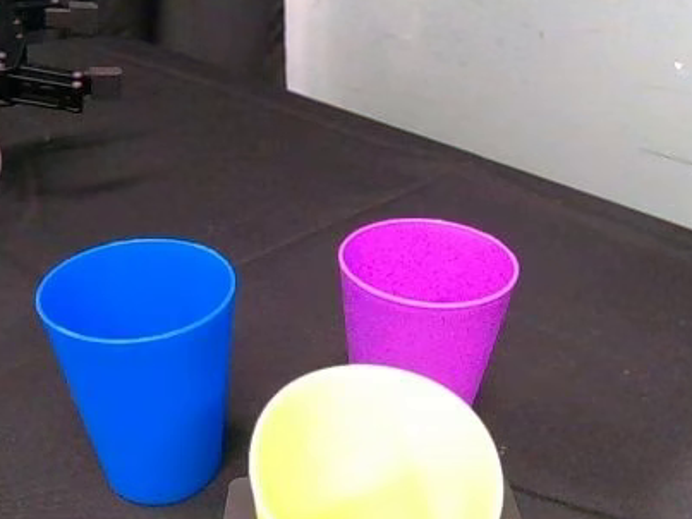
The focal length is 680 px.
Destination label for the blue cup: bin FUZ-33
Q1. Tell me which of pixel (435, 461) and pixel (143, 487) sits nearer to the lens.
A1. Pixel (435, 461) is nearer the lens.

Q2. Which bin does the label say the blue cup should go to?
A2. Bin FUZ-33

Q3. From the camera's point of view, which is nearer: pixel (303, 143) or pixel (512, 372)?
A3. The nearer one is pixel (512, 372).

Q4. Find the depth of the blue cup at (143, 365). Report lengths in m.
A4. Roughly 0.196 metres from the viewpoint.

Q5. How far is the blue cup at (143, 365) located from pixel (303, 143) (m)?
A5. 0.399 metres

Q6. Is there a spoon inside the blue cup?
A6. No, there isn't.

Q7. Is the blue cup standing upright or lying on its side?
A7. The blue cup is standing upright.

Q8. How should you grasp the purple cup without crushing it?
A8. Close your gripper gently around its sides, using only enough force to keep it from slipping.

